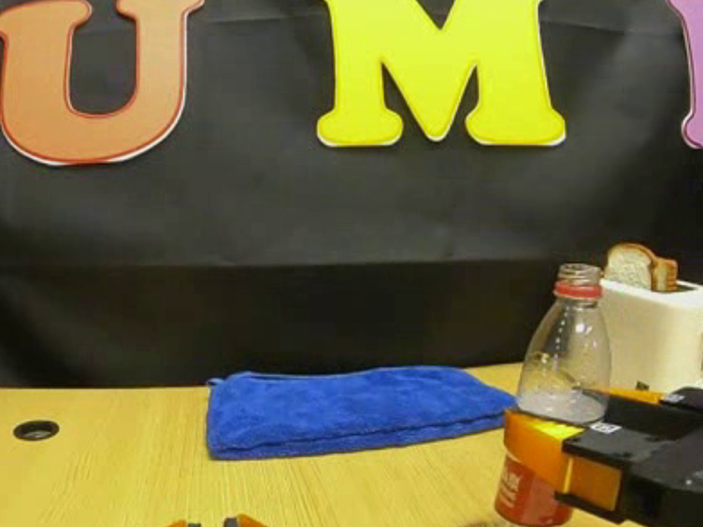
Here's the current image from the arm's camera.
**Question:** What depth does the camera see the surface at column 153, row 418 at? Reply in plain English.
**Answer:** Depth: 58.5cm.

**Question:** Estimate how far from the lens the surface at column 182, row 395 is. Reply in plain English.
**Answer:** 66.2cm, roughly.

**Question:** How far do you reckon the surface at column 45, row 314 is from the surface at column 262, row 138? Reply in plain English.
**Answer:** It's about 37.7cm.

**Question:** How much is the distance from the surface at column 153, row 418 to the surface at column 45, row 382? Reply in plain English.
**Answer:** ~21.1cm

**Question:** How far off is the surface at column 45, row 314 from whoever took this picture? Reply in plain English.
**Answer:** Close to 65.4cm.

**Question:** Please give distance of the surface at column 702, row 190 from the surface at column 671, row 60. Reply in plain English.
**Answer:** Straight line: 22.0cm.

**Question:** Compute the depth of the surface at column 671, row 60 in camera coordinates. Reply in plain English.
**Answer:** Depth: 71.9cm.

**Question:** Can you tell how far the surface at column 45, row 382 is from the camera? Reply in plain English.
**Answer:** Roughly 67.4cm.

